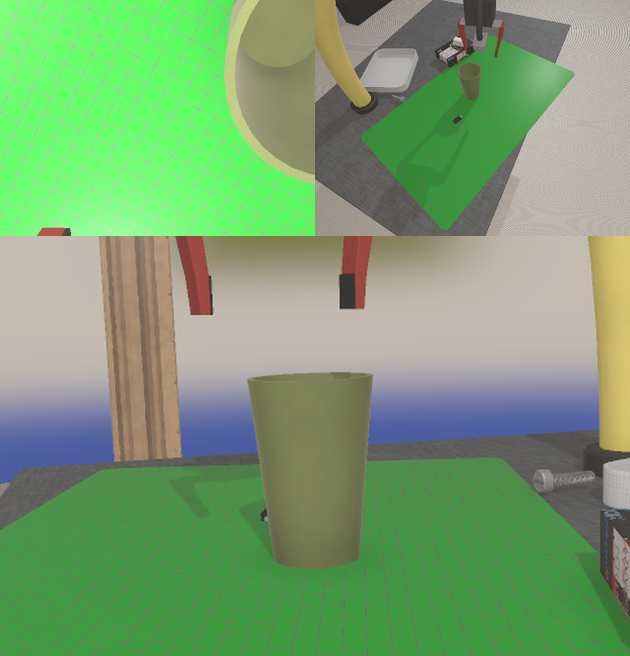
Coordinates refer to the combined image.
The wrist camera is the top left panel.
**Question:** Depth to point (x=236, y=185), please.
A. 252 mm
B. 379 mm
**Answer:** A.

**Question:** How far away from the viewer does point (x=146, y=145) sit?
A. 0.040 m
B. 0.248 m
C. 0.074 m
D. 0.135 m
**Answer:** B.

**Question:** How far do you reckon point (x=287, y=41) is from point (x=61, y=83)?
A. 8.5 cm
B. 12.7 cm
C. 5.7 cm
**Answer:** B.

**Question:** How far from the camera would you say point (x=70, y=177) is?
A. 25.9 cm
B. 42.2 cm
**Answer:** A.

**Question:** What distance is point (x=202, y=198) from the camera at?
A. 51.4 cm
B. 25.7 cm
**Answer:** B.

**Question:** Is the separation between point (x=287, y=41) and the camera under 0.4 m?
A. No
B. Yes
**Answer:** B.

